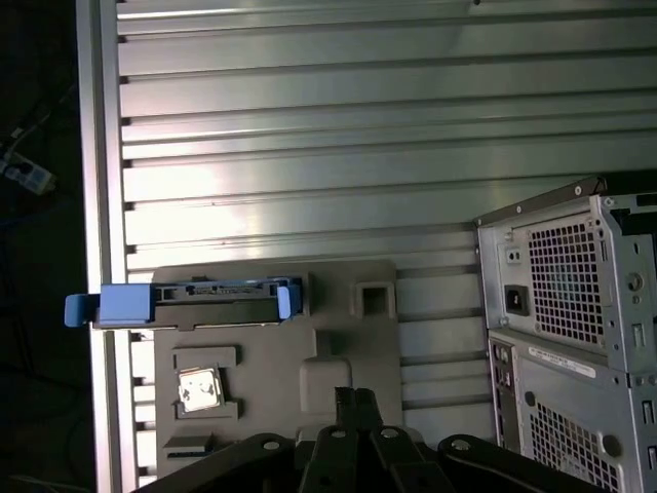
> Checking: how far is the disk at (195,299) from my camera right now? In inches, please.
8.4 inches
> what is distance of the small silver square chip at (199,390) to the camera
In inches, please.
13.5 inches
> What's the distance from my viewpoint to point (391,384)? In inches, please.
14.3 inches
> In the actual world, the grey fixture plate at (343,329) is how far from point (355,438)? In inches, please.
10.1 inches
